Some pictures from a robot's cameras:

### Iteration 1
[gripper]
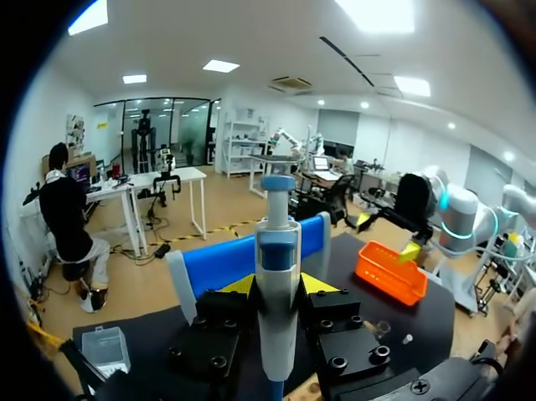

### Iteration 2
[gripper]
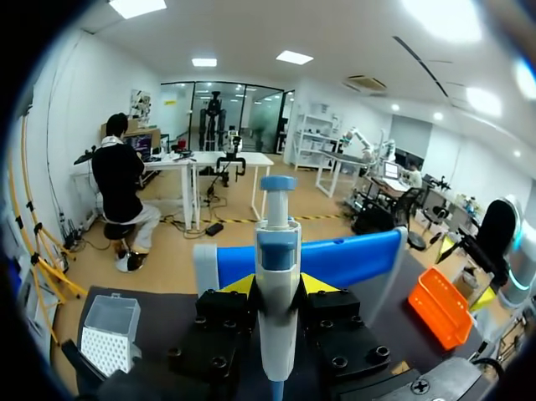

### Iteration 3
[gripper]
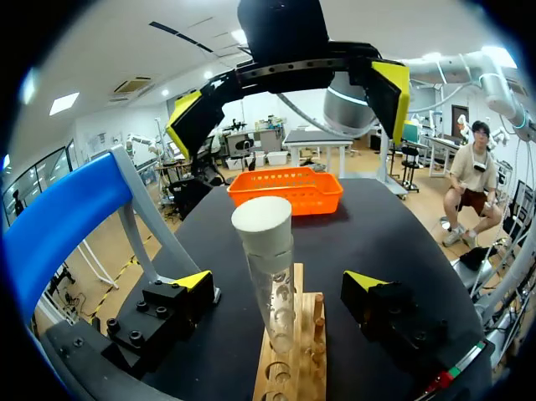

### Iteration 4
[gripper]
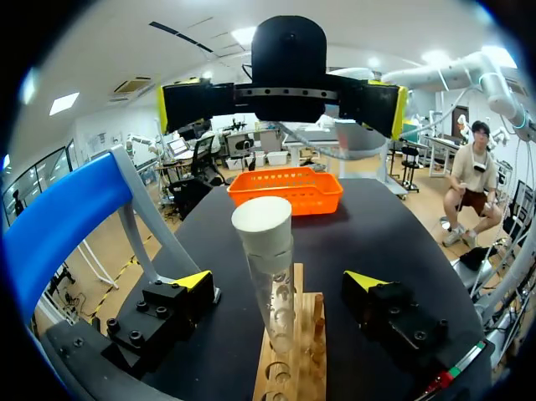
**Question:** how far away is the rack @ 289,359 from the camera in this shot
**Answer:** 0.5 ft

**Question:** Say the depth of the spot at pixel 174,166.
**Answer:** 5.2 ft

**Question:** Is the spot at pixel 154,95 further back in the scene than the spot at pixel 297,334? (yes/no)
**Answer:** yes

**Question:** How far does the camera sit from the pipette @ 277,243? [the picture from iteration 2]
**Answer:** 0.3 ft

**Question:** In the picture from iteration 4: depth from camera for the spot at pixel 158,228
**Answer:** 0.6 ft

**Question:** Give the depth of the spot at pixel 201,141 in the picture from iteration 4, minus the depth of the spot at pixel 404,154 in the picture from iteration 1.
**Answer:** -7.9 ft

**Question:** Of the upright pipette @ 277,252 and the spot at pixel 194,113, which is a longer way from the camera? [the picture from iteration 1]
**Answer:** the spot at pixel 194,113

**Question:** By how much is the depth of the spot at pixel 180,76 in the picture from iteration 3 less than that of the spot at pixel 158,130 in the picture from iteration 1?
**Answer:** 4.4 ft

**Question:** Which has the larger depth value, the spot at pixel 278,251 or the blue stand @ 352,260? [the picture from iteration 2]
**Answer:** the blue stand @ 352,260

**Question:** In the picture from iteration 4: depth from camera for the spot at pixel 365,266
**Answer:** 1.0 ft

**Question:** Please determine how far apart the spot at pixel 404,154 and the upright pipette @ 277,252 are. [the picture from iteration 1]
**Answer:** 17.4 ft

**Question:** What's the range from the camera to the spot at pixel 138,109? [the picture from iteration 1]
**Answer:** 11.0 ft

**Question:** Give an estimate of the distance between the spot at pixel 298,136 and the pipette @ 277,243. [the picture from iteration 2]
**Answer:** 15.2 ft

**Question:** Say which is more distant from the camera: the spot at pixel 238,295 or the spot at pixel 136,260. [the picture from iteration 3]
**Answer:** the spot at pixel 136,260

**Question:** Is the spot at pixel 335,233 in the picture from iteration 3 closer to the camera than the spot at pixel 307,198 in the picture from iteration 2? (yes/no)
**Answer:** yes

